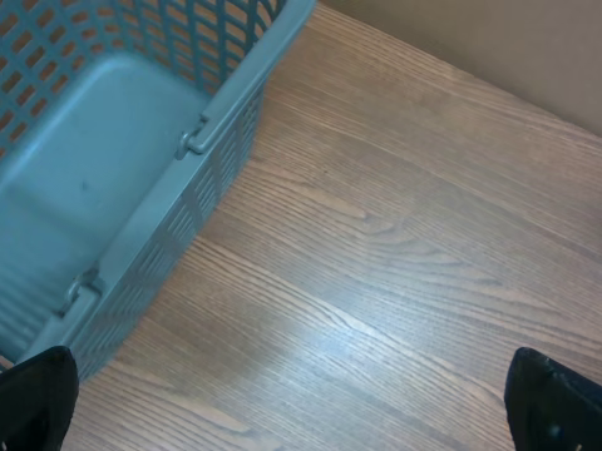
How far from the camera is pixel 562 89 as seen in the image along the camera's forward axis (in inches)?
21.25

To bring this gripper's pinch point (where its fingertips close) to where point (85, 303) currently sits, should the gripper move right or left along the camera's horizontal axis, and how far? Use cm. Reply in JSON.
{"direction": "left", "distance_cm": 9.8}

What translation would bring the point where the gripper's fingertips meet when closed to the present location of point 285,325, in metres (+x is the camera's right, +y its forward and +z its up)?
(-0.014, 0.381, -0.082)

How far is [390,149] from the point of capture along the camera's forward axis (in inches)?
21.24

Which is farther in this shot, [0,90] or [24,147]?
[24,147]

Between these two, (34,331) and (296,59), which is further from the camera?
(296,59)

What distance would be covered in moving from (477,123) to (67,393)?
581mm

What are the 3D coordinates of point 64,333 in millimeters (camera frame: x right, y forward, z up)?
(-110, 184, -50)

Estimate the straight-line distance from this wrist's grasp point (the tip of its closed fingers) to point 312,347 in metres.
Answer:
0.39

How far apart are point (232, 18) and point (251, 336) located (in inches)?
13.02

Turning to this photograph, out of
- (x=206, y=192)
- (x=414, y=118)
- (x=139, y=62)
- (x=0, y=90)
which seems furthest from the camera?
(x=414, y=118)

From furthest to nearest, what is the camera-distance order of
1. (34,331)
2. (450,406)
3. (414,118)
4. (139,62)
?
(414,118), (139,62), (450,406), (34,331)

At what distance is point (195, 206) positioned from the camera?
341 mm

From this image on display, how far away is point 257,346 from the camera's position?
467mm

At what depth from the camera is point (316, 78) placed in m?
0.56

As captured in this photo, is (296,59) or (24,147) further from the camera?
(296,59)

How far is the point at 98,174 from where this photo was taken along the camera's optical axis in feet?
1.59

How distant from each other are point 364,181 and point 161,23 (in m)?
0.29

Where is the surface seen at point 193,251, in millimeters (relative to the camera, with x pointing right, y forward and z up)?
(-129, 486, -31)

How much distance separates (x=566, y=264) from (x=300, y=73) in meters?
0.42

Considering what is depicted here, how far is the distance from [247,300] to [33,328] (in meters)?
0.24

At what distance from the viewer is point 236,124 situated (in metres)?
0.29

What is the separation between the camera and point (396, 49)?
576 millimetres

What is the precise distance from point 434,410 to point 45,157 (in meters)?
0.55

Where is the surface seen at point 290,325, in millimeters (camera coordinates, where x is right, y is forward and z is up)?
(-13, 476, -117)

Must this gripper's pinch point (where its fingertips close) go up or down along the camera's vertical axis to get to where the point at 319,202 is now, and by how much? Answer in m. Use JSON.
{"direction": "up", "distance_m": 0.063}

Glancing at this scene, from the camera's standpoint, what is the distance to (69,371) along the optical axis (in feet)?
0.30
